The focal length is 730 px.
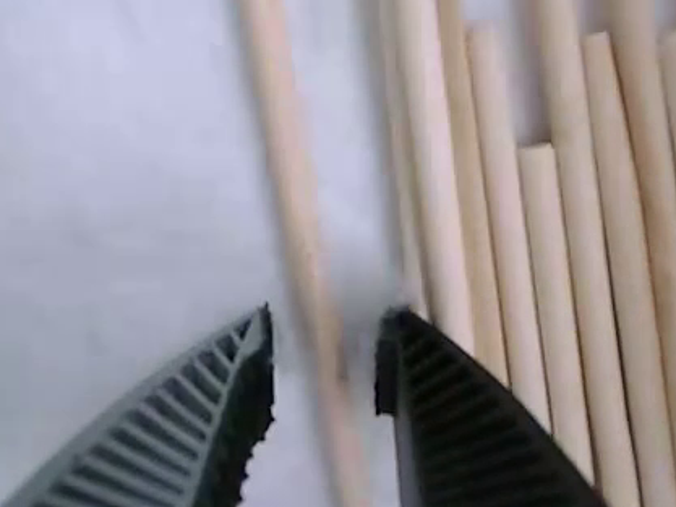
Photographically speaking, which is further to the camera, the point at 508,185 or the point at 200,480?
the point at 508,185

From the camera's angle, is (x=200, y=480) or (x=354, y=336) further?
(x=354, y=336)

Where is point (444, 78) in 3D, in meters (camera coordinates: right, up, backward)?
(0.016, 0.027, -0.111)

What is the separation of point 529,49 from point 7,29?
0.081 m

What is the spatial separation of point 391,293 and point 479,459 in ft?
0.116

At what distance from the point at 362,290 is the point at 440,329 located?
0.014 metres

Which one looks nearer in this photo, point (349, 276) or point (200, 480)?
point (200, 480)

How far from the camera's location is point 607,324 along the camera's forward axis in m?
0.119

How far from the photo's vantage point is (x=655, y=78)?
0.109 m

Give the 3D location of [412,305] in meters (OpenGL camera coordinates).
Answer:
(0.012, -0.009, -0.122)

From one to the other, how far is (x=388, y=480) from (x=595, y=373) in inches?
1.58

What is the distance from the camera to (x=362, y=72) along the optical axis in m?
0.111

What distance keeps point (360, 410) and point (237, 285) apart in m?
0.030

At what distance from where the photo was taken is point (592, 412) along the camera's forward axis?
0.409 feet

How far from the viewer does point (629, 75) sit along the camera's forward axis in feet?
0.357

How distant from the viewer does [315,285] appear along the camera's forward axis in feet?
0.400

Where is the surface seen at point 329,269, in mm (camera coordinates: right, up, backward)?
(-1, -3, -121)

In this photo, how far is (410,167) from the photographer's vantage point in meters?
0.115

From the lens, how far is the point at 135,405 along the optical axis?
0.101 meters

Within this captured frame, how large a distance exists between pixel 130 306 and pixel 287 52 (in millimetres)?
50

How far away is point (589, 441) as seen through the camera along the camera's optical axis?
0.127 metres
